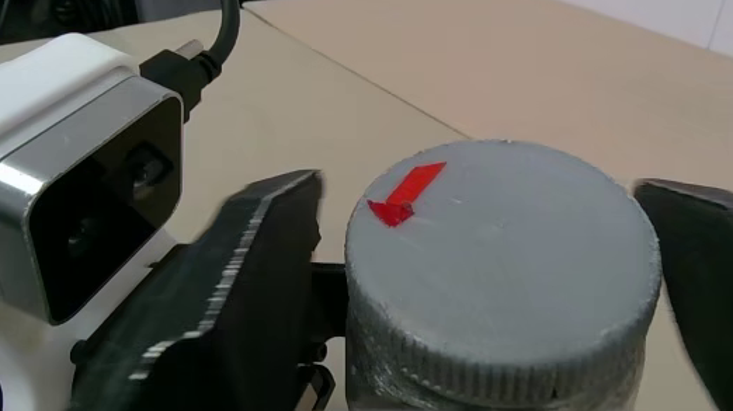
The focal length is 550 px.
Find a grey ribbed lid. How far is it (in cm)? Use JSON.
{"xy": [510, 296], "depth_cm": 7.1}
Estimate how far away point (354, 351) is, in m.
0.084
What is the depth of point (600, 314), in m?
0.070
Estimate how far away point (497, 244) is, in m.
0.078
